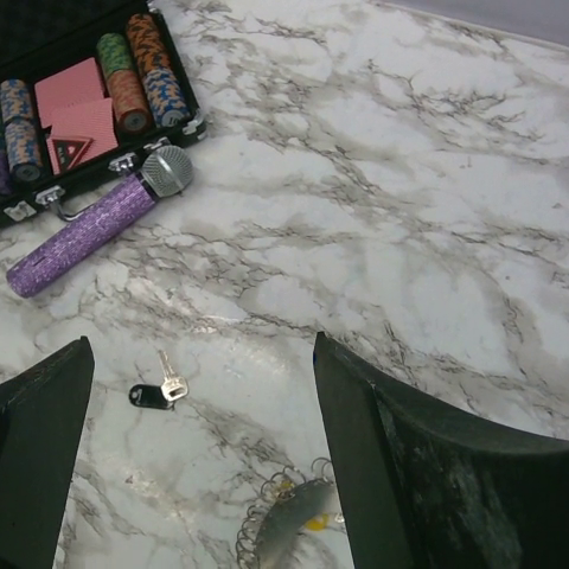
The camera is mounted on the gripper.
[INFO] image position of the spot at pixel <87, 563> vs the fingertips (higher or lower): lower
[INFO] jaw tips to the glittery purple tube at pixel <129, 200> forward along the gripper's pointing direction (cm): 31.0
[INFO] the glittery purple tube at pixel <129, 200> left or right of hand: left
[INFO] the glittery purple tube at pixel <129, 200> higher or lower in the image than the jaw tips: higher
